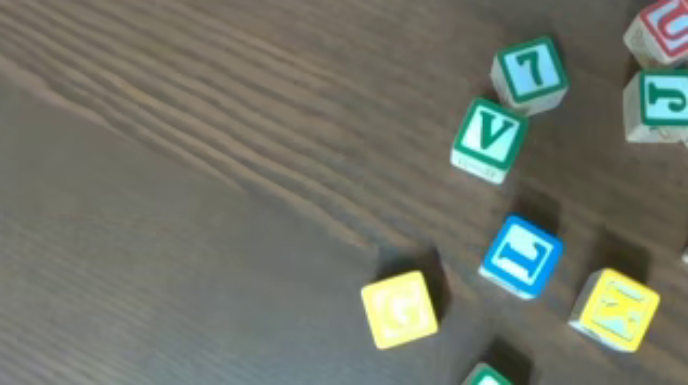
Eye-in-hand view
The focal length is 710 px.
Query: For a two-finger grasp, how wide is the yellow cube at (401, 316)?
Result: 3.0 centimeters.
